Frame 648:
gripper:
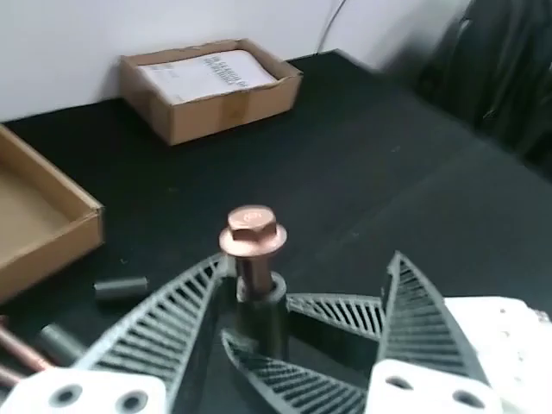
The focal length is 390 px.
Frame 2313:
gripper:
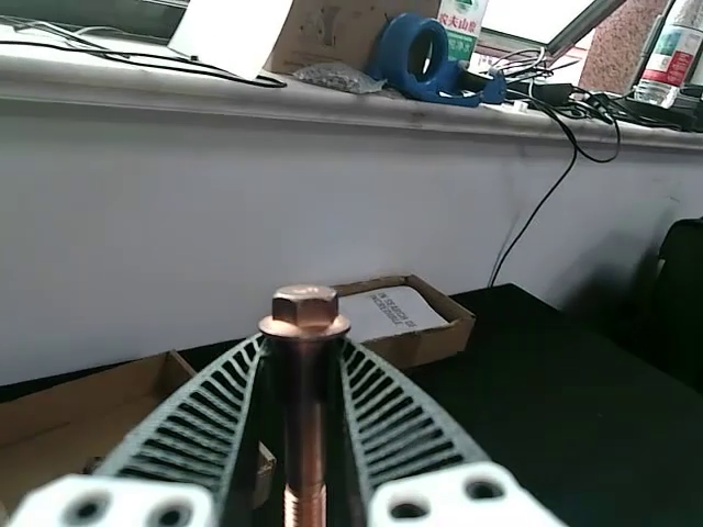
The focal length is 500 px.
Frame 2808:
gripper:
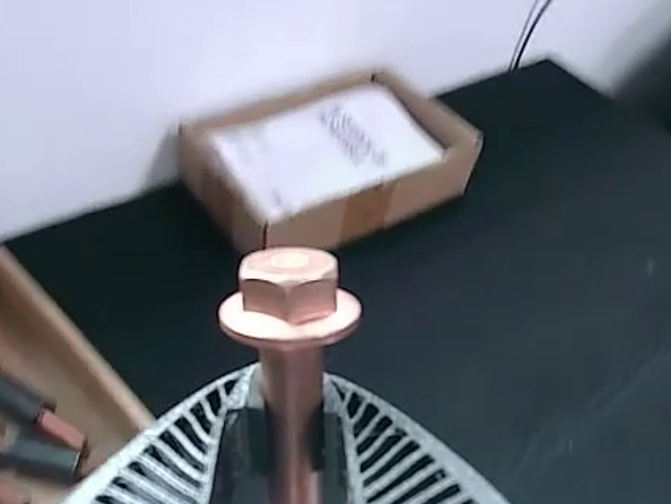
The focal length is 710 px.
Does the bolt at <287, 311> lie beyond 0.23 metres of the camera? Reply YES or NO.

NO.

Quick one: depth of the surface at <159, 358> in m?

Approx. 0.401 metres.

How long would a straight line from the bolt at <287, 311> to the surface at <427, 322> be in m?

Approx. 0.348 metres.

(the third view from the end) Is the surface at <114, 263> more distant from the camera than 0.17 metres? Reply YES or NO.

YES.

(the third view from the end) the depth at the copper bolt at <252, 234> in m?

Approx. 0.112 metres.

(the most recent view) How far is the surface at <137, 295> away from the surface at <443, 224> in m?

Approx. 0.216 metres.

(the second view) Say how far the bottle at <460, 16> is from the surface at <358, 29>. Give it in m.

Approx. 0.149 metres.

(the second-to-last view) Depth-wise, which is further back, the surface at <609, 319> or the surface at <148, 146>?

The surface at <609, 319>.

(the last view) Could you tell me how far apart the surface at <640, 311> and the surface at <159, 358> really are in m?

Approx. 0.316 metres.

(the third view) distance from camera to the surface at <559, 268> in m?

Approx. 0.500 metres.

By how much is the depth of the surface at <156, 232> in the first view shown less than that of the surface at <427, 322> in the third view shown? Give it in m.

0.107 metres.

